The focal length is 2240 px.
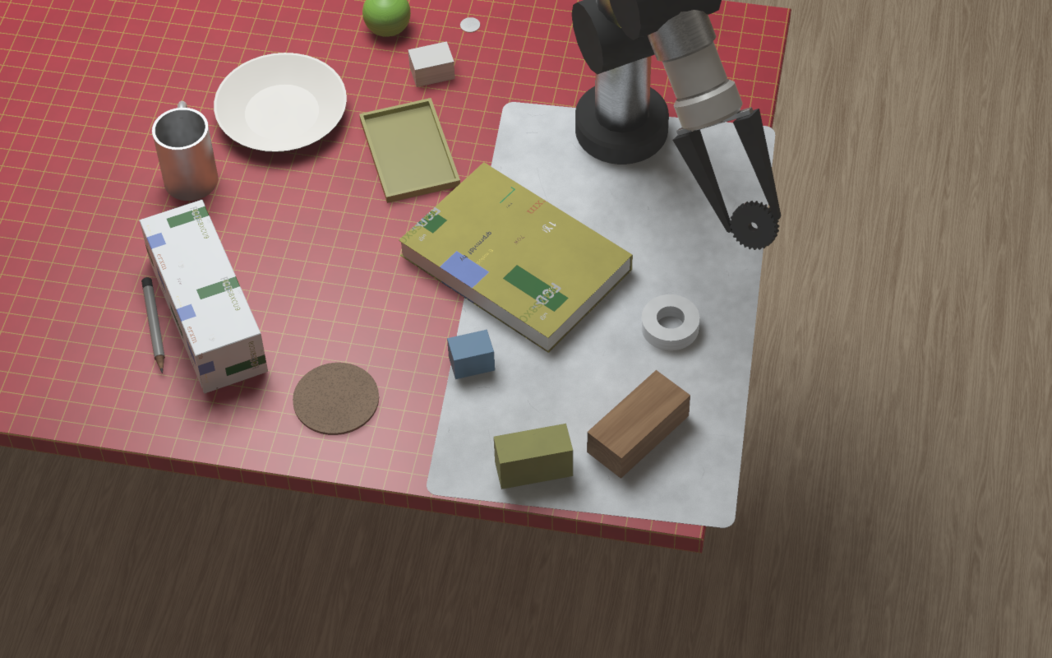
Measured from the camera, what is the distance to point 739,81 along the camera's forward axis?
277.8 cm

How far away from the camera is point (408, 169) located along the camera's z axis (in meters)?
2.70

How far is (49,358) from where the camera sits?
2.54m

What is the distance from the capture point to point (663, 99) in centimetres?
272.0

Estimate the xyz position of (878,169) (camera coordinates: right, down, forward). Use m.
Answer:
(0.579, -0.261, 3.673)

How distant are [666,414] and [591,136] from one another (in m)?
0.41

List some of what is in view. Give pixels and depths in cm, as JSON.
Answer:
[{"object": "tray", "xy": [409, 150], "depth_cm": 271.7}, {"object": "block", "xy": [431, 64], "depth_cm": 276.3}]

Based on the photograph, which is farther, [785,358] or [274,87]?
[785,358]

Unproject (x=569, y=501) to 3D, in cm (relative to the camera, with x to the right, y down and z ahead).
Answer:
(4.7, 18.6, 241.6)

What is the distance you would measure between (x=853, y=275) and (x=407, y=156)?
1071 millimetres

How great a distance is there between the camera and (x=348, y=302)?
8.478ft

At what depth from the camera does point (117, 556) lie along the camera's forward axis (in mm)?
3260

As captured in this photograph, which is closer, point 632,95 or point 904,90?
point 632,95

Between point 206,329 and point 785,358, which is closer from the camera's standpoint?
point 206,329

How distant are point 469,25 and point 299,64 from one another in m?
0.23

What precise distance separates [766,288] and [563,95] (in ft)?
2.82

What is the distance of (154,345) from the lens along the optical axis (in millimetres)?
2539

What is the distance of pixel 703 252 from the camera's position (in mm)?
2617
